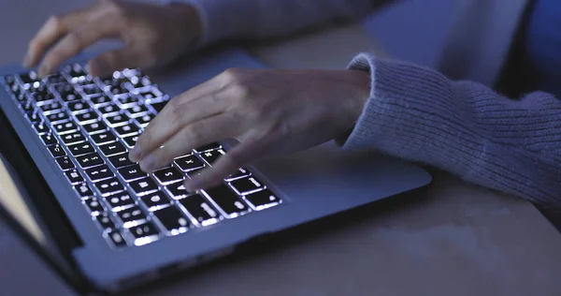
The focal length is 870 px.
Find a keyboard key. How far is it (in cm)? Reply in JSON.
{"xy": [227, 200], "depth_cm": 63.5}
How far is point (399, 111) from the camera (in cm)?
67.8
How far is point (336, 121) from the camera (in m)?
0.697
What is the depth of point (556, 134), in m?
0.720
